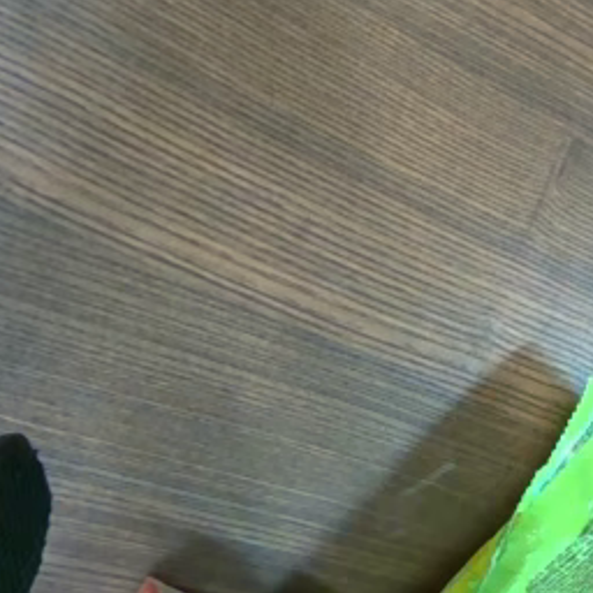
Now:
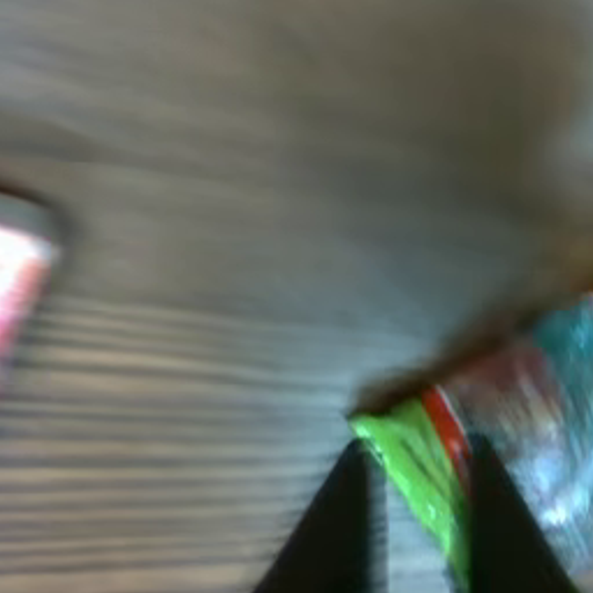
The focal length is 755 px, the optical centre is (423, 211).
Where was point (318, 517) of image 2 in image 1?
on the gripper
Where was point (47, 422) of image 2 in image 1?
out of view
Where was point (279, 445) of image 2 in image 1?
out of view
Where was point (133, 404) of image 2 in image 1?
out of view
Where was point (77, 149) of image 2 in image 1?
[312, 592]
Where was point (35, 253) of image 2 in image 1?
out of view
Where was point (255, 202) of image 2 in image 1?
out of view
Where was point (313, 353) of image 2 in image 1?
out of view
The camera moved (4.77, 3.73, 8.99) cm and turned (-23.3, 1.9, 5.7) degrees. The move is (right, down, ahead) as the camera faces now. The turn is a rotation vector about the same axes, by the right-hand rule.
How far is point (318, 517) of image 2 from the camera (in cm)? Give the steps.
Same point in image 1: it moves with the camera, so can't triangulate
Depth by eye ≈ 7.2 cm
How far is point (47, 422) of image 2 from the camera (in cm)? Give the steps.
Same point in image 1: out of view, so can't triangulate
Depth by eye ≈ 20.9 cm
